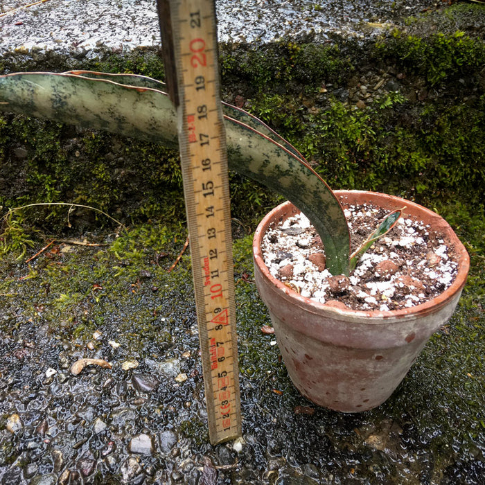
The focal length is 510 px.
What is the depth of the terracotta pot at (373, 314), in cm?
27.0
